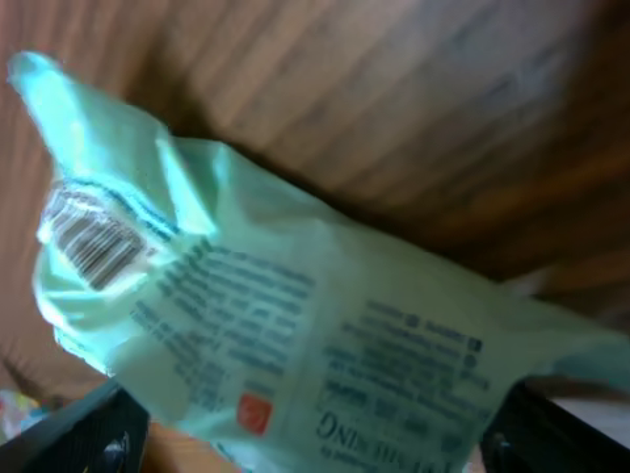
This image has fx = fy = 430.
(1) For the barcode, the stationary target, which direction must the mint-green packet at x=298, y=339 be moved horizontally in the image? Format: JSON
Solution: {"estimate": "left"}
(2) To get the mint-green packet to the barcode, which way does it have to go in the frame: down or up? Format: JSON
Solution: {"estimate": "up"}
